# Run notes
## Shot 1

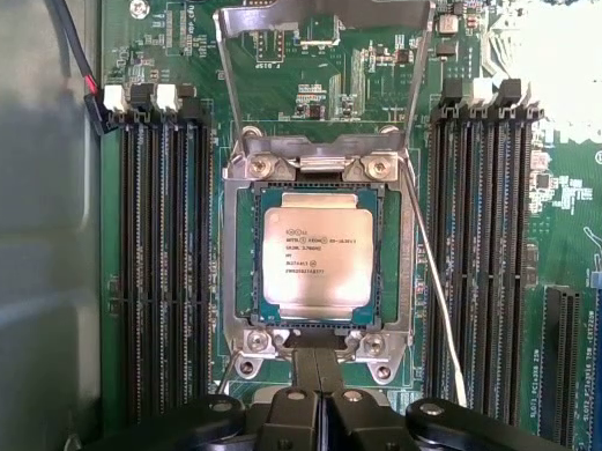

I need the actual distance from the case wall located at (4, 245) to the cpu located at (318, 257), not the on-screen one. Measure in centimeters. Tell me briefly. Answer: Roughly 10.8 centimetres in a straight line.
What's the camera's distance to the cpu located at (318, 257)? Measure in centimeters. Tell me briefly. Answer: It's about 17.9 centimetres away.
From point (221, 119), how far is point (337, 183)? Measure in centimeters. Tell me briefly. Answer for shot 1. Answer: My estimate is 5.5 centimetres.
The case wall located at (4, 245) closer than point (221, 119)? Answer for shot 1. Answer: Yes.
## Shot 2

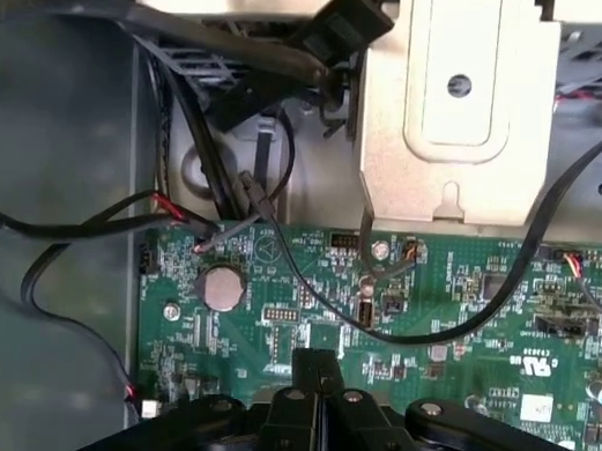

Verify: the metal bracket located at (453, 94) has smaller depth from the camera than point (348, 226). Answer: Yes.
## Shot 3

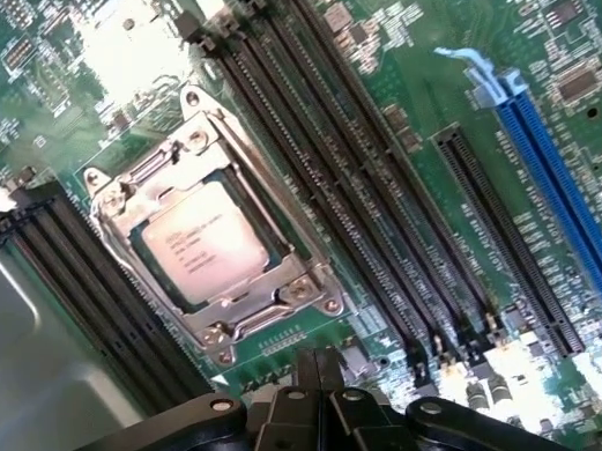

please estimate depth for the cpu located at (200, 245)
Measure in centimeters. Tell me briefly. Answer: Approximately 17.7 centimetres.
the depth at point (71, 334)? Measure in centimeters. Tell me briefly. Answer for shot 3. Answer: Its depth is about 21.4 centimetres.
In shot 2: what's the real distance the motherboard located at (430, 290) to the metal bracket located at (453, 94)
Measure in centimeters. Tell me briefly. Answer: approx 10.7 centimetres
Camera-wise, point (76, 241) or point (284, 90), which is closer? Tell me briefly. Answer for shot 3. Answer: Point (284, 90) is nearer the lens.
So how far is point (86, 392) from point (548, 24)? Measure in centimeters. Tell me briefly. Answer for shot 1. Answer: Close to 24.1 centimetres.
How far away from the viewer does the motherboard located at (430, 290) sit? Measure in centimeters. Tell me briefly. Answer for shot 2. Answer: 20.7 centimetres, roughly.
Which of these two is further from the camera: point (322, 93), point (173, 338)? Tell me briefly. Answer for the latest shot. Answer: Point (173, 338) is the farther one.
